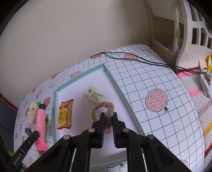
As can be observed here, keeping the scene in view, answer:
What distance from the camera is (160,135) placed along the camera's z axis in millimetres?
137

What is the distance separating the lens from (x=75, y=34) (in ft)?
1.02

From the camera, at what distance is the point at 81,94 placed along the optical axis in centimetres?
26.6

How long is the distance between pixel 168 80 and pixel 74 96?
32.1 centimetres

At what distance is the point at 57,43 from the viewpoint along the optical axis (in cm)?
32.1

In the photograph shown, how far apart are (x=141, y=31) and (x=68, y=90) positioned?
490 mm

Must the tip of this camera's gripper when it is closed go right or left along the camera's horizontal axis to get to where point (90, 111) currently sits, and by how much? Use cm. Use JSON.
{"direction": "left", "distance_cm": 5.0}

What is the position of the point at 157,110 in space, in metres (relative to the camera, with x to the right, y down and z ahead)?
(0.125, 0.043, 0.170)

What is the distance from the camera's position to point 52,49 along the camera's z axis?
33.8cm

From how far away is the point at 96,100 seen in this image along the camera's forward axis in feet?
0.71

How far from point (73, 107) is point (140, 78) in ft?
0.77

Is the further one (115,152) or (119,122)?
(115,152)

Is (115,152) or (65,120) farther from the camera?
(65,120)

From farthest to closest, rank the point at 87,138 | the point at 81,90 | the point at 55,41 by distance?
the point at 55,41 > the point at 81,90 > the point at 87,138

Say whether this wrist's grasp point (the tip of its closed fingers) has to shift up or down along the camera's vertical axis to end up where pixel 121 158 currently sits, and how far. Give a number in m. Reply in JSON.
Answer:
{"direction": "down", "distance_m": 0.104}

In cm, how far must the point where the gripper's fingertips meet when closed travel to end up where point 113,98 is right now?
9.9

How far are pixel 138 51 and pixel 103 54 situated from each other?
0.17 m

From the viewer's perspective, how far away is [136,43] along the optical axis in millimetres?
395

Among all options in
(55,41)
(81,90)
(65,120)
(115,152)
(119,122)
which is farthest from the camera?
(55,41)

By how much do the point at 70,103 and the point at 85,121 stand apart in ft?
0.27

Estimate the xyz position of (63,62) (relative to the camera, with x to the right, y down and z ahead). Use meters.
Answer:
(-0.267, -0.184, 0.416)

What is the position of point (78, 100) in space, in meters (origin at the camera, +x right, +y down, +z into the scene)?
(-0.097, 0.025, 0.258)

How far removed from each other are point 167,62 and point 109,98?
352mm

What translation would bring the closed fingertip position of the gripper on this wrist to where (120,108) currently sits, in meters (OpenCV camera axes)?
(0.032, 0.003, 0.073)

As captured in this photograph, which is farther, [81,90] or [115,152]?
[81,90]

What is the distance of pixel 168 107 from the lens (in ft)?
0.53

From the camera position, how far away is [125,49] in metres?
0.36
